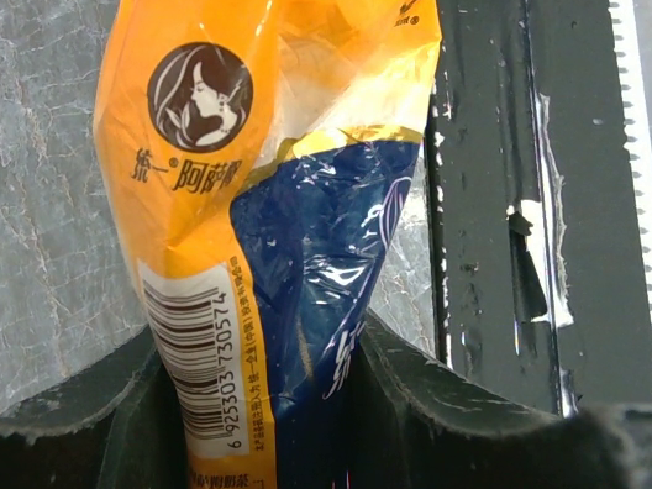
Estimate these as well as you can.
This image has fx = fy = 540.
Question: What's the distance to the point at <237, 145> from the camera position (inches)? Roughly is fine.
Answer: 3 inches

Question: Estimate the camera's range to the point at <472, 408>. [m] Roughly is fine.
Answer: 0.07 metres

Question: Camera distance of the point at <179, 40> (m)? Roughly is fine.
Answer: 0.06 metres

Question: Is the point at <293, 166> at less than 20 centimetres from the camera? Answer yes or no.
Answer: yes

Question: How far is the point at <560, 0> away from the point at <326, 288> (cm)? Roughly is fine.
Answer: 33 centimetres

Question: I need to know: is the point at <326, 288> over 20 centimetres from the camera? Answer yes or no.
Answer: no

